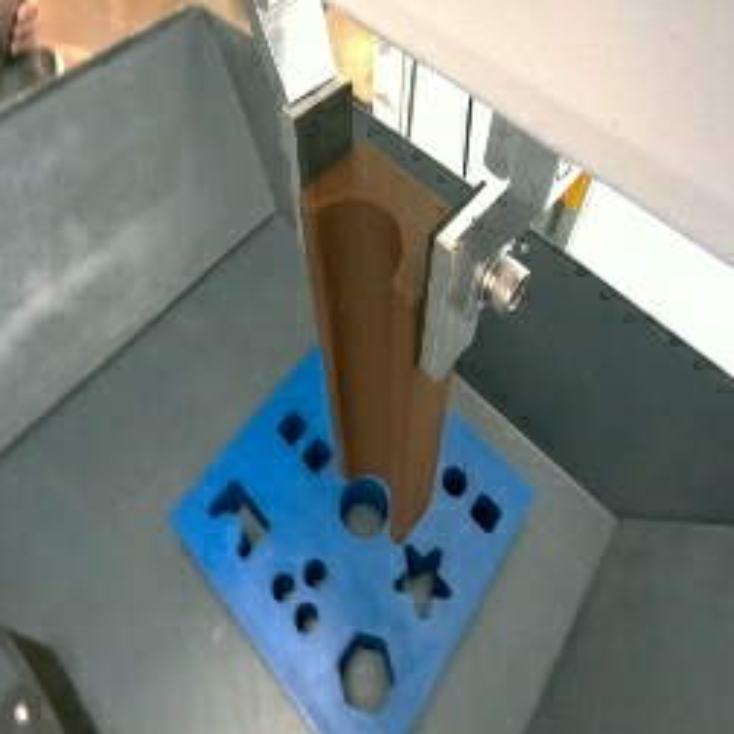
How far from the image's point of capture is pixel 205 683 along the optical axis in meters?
0.37

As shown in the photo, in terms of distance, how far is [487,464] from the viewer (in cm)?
41.2

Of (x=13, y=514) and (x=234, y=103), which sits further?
(x=234, y=103)

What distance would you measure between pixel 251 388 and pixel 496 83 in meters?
0.45

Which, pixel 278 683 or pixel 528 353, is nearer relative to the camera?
pixel 278 683

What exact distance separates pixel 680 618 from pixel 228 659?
36.0 centimetres

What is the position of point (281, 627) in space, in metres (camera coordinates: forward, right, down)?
(0.348, -0.066, 0.151)

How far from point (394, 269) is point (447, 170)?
33.2 centimetres

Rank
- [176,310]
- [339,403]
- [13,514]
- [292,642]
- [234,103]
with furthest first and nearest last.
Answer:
[234,103]
[176,310]
[13,514]
[292,642]
[339,403]

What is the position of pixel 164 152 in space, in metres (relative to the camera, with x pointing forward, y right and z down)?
(0.535, -0.242, -0.192)

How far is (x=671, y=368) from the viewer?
0.36 m

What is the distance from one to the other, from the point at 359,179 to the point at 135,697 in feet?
1.27

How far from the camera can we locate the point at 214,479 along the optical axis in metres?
0.40

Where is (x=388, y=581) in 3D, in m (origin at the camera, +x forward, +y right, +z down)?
(0.365, 0.017, 0.130)

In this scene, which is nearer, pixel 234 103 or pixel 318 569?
pixel 318 569

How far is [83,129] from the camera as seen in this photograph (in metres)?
0.49

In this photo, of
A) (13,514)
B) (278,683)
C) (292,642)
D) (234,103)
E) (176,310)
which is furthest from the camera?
(234,103)

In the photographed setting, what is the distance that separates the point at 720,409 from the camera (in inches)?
13.67

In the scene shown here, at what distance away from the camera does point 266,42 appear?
0.379 ft

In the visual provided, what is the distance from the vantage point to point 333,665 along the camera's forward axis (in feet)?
1.11

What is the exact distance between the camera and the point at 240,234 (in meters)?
0.58

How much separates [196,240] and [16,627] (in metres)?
0.35

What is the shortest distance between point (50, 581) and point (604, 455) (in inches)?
20.38
